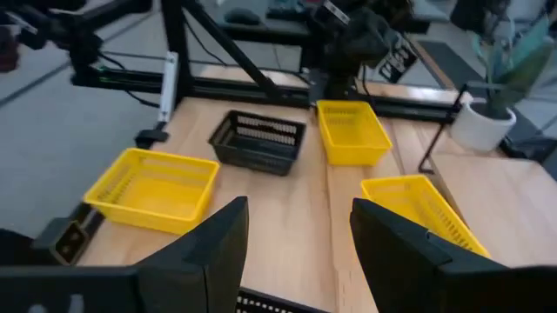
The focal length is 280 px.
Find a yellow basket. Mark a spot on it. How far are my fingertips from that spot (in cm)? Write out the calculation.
Where the fingertips would meet: at (303, 206), depth ≈ 10.9 cm
Yellow basket: at (150, 194), depth ≈ 44.1 cm
Ahead = object depth - fingertip depth = 44.1 - 10.9 = 33.2 cm
Right of the fingertips ≈ -20.8 cm
Down from the fingertips ≈ 3.8 cm
Straight-line distance = sqrt(ahead^2 + right^2 + down^2) = sqrt(33.2^2 + (-20.8)^2 + 3.8^2) = 39.4 cm
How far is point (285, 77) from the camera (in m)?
0.775
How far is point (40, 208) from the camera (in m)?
1.339
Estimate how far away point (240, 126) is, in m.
0.567
